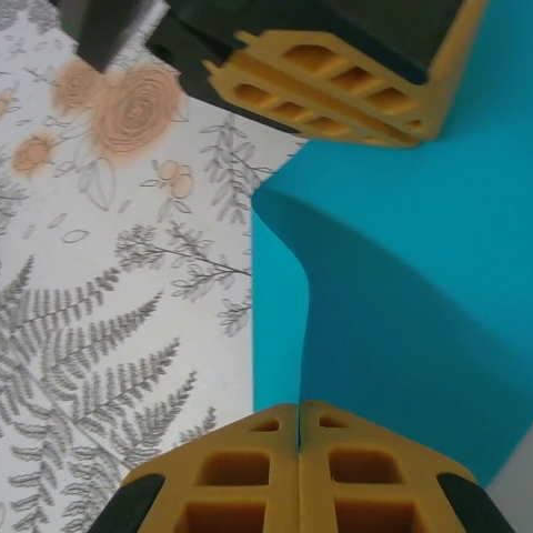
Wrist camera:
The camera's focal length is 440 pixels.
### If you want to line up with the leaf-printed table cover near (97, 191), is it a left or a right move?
left

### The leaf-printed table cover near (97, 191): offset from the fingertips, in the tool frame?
left by 8.0 centimetres / up by 2.2 centimetres / forward by 10.0 centimetres

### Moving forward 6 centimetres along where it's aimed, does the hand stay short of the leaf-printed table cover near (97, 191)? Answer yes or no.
yes

